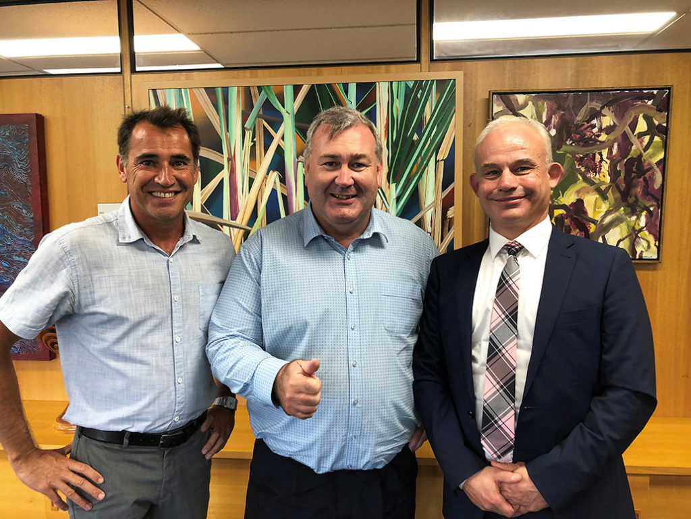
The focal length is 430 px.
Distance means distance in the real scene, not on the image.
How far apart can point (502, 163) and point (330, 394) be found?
0.94 m

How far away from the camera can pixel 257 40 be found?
235cm

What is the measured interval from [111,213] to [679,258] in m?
2.72

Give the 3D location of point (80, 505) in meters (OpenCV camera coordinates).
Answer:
(-0.90, 0.84, 1.47)

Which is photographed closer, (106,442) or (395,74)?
(106,442)

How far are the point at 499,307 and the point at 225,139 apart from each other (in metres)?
1.69

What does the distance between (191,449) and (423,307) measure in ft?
3.34

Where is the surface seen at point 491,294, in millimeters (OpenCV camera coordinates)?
(481, 117, 1419)

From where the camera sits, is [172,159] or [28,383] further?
[28,383]

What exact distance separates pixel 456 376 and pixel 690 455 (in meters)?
1.52

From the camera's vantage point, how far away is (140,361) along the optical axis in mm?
1473

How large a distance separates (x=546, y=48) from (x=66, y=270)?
2394 mm

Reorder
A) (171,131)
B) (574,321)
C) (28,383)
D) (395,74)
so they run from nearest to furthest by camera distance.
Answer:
(574,321) → (171,131) → (395,74) → (28,383)

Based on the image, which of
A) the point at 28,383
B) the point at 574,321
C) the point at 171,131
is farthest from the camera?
the point at 28,383

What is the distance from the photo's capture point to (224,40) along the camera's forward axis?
7.75 ft

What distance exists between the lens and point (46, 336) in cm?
213

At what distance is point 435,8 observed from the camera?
2.25m

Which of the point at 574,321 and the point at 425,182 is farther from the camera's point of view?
the point at 425,182

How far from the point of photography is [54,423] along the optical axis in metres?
2.35

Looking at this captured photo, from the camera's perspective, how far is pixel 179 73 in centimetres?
240

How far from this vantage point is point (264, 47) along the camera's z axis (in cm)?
235

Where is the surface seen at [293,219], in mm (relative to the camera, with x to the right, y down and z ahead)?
(-198, -150, 1632)

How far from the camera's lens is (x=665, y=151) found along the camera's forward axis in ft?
7.18
